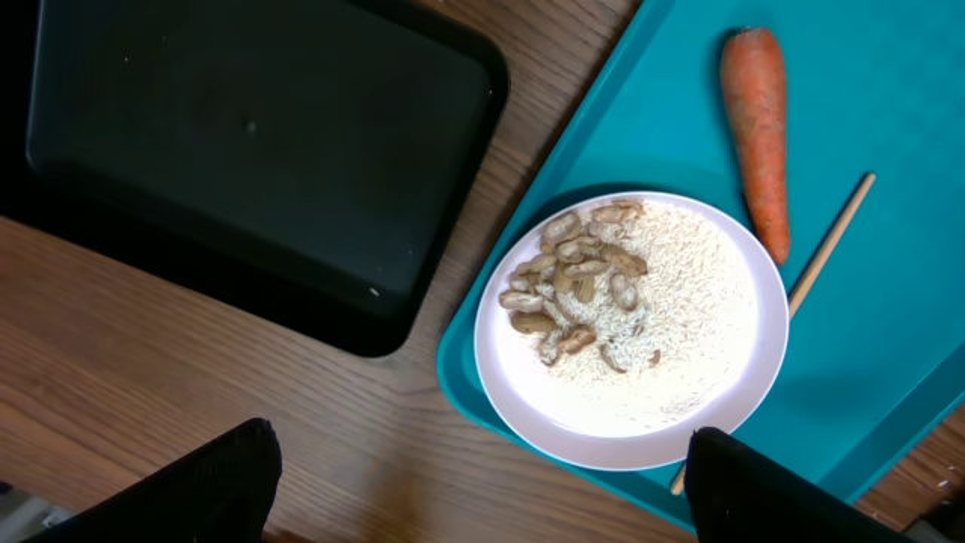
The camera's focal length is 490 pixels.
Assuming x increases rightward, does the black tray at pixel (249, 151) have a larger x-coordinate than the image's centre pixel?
No

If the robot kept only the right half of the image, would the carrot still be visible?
Yes

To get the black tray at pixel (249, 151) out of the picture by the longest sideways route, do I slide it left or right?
Right

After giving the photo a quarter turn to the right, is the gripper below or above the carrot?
Above

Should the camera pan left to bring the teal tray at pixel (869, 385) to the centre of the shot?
No

